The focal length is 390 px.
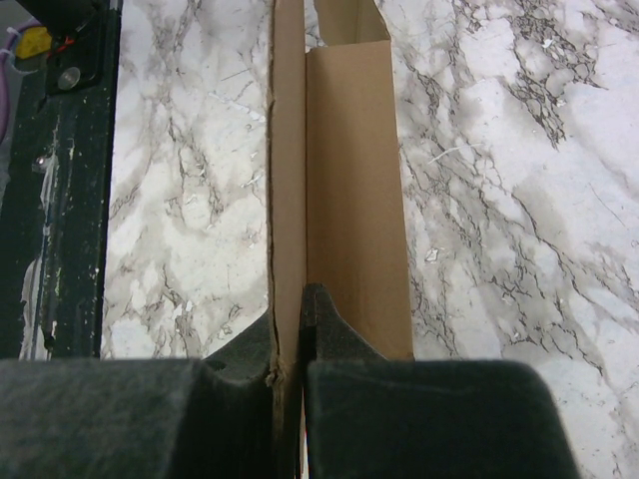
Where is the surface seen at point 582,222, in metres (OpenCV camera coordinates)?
(0.171, -0.013, 0.255)

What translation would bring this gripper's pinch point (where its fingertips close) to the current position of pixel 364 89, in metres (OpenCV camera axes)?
(0.031, -0.104, 0.071)

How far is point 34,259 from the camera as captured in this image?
0.37m

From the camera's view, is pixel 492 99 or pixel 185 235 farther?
pixel 185 235

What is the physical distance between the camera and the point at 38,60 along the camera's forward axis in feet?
1.52

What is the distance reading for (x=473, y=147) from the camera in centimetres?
29.1

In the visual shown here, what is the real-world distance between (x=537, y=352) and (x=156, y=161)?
0.35m

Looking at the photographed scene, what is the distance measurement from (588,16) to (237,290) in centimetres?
34.4

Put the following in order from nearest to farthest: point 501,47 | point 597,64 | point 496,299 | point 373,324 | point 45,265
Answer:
point 373,324 < point 496,299 < point 597,64 < point 501,47 < point 45,265

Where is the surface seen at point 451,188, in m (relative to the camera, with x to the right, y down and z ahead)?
(0.095, -0.039, 0.286)

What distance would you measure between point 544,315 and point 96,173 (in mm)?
408

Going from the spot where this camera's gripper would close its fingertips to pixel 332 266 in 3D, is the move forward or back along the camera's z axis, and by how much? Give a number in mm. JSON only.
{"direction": "forward", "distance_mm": 43}

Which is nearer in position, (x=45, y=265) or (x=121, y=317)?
(x=121, y=317)

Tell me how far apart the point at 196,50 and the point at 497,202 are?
1.083 ft

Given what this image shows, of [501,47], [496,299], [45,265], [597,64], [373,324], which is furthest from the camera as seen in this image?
[45,265]

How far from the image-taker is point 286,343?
8.8cm

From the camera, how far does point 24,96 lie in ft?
1.48

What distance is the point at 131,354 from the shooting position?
1.028ft

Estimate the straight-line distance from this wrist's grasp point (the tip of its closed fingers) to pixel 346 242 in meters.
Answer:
0.05

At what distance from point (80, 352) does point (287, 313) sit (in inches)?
11.93

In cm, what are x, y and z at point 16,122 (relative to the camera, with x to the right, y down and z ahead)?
(-34.6, -13.5, 44.0)

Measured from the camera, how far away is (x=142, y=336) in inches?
12.43

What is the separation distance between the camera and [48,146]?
0.41 meters

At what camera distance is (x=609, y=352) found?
0.23 m

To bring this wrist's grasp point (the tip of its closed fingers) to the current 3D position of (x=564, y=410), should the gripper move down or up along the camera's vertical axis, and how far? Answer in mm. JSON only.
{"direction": "down", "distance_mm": 81}

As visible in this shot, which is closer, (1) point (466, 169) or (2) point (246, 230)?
(1) point (466, 169)

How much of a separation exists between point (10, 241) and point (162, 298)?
19.4cm
